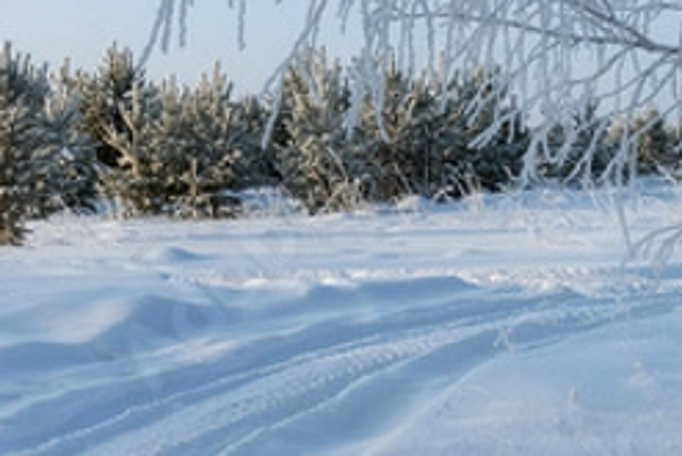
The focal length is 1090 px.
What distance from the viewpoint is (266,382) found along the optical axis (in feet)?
18.6

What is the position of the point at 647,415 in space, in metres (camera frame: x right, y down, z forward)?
(1.28, 0.78, 4.52)

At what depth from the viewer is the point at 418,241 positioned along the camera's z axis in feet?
41.3

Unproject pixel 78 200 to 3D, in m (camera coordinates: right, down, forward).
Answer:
(-4.16, -0.44, 17.30)

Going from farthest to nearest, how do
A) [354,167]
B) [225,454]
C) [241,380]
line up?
1. [354,167]
2. [241,380]
3. [225,454]

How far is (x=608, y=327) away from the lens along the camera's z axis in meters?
6.72

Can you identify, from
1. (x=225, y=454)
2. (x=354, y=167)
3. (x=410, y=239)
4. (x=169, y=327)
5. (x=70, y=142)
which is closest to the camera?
(x=225, y=454)

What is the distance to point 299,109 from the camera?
17.7 m

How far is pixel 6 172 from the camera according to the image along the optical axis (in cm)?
1386

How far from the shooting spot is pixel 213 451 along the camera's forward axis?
4522 millimetres

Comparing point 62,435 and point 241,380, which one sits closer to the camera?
point 62,435

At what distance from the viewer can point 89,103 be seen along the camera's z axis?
67.5 ft

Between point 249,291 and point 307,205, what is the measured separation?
9911mm

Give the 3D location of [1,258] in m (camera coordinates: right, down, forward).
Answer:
(-3.36, 0.30, 10.83)

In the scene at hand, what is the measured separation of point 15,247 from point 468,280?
602 centimetres

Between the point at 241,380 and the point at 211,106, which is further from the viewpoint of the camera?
the point at 211,106

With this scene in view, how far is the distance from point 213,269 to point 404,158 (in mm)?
10335

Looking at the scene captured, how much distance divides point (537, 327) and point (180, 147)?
1064 centimetres

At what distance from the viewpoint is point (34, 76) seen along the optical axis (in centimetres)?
1603

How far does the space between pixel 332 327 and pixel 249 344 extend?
29.6 inches

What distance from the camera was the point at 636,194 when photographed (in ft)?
9.07

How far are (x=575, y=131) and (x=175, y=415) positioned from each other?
10.2 feet

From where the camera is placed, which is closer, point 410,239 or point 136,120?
point 410,239
